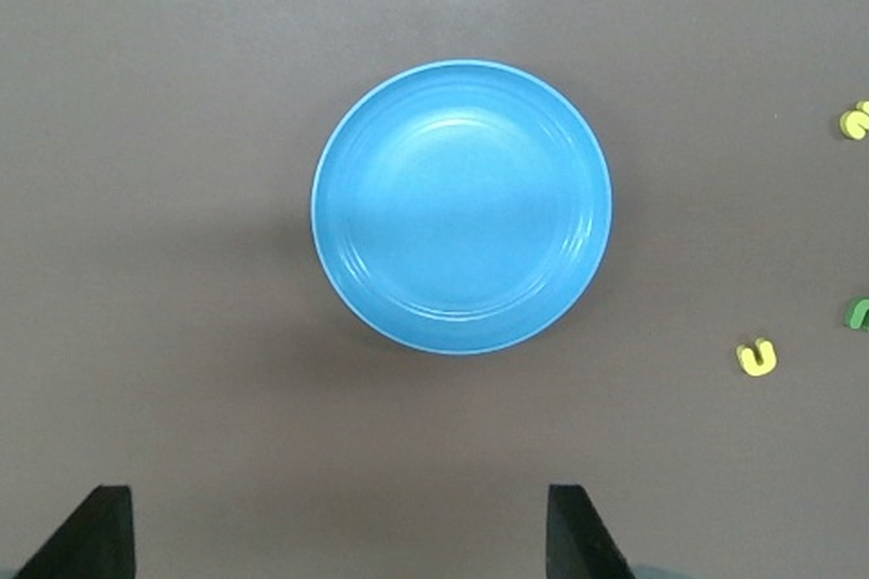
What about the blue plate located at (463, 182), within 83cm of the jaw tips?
yes
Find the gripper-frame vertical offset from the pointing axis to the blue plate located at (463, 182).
up 7.0cm
